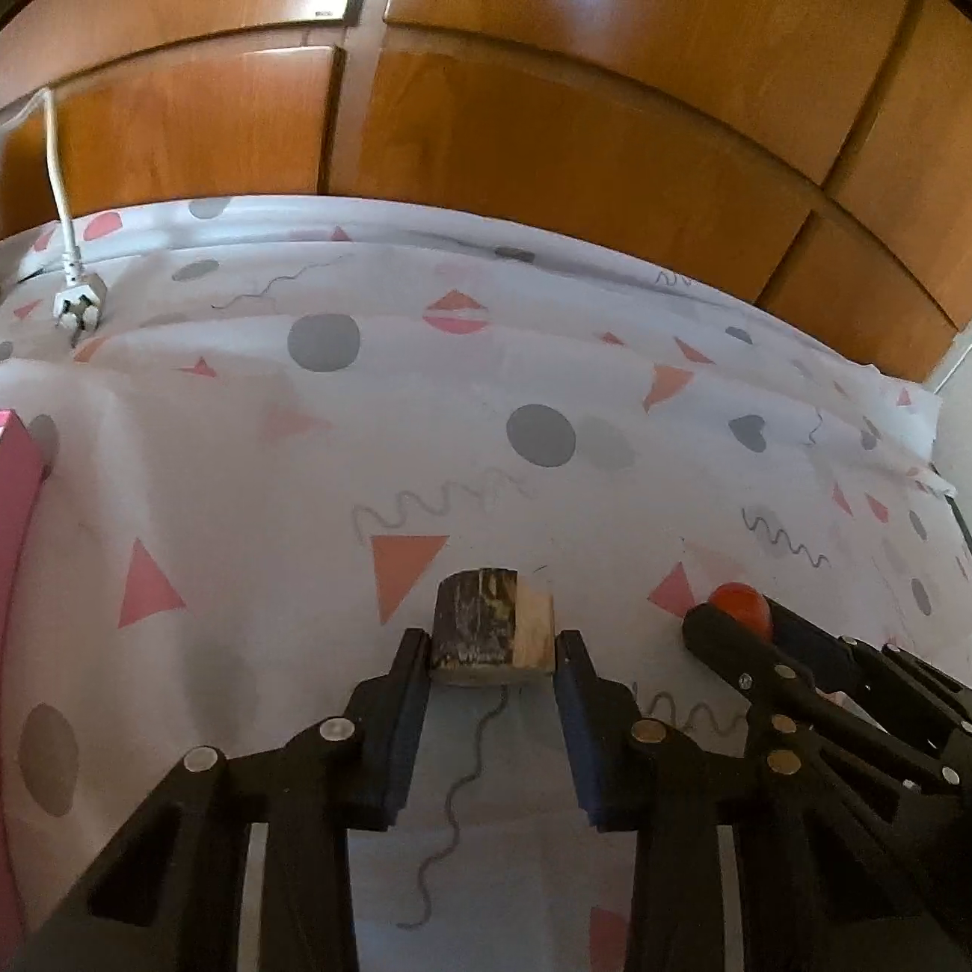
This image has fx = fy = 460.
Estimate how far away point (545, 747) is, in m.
0.122
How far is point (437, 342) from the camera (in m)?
0.184
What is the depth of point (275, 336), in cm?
16.8
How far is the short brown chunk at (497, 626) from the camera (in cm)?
10.9
